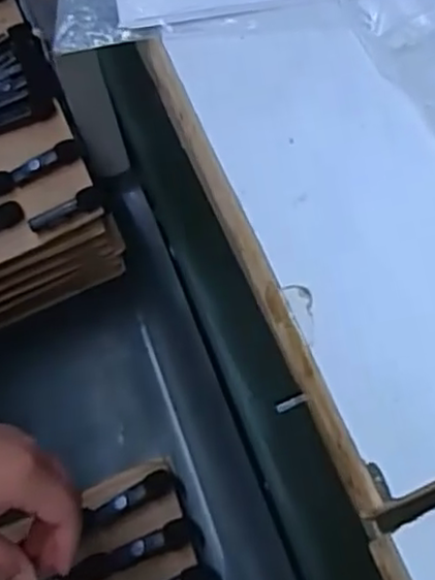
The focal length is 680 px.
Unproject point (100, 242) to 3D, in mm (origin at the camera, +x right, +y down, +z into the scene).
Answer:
(-108, -48, 641)

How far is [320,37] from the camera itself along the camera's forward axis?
248 mm

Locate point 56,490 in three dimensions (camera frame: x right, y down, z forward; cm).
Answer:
(-9.5, 11.5, 44.2)

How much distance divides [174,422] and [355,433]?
48.8 cm

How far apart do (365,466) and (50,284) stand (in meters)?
0.53

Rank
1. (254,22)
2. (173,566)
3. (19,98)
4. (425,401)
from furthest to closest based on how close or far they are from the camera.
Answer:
1. (19,98)
2. (173,566)
3. (254,22)
4. (425,401)

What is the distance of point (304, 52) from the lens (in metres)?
0.24

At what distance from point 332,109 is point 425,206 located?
0.160ft

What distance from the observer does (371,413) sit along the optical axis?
0.19 meters

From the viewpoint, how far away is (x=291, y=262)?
0.21 meters

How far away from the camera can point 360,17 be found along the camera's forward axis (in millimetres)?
247

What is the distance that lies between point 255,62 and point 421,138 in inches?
2.71

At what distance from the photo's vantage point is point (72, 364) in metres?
0.68

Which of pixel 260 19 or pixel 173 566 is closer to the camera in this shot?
pixel 260 19

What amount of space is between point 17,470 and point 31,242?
0.23 metres

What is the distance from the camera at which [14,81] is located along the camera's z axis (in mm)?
658

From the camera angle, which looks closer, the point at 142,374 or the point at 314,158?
the point at 314,158

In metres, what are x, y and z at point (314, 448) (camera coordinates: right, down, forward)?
(0.086, 0.132, 0.622)

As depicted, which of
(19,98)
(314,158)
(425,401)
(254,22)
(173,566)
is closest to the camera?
(425,401)

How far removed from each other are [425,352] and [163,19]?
0.16 meters

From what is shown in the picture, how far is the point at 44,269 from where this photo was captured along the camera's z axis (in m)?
0.64

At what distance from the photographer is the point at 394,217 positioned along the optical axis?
21.7cm
